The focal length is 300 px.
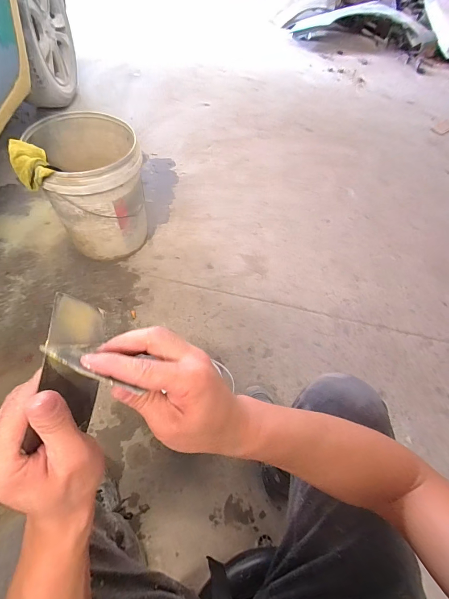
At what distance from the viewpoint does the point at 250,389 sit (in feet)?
2.665

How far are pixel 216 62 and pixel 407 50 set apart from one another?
1.305 metres

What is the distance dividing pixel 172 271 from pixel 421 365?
86.1 centimetres

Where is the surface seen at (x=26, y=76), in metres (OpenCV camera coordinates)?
(-0.750, -0.846, 1.124)

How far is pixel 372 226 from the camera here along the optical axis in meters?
1.248

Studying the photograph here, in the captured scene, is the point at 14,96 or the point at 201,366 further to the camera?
the point at 14,96

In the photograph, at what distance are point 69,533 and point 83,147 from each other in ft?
3.370

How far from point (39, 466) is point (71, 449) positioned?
2.1cm

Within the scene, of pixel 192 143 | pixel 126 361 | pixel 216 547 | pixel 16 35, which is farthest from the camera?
pixel 192 143

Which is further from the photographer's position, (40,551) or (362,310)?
(362,310)

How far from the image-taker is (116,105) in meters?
1.514

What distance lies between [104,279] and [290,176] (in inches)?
40.27

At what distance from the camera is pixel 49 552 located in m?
0.214

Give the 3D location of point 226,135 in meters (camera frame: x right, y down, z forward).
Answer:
(0.012, -0.825, 1.489)

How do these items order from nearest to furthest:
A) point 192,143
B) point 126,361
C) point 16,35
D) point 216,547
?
1. point 126,361
2. point 216,547
3. point 16,35
4. point 192,143

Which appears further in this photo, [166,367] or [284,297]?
[284,297]

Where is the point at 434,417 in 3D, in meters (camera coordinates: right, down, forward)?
(0.589, 0.330, 0.834)

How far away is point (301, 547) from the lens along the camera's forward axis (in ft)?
1.272

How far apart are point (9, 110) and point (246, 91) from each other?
49.06 inches

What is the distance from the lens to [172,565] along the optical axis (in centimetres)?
64.3

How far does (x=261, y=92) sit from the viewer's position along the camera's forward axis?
1.723 meters

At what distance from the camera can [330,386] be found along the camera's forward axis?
39.3 cm

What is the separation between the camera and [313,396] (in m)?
0.402
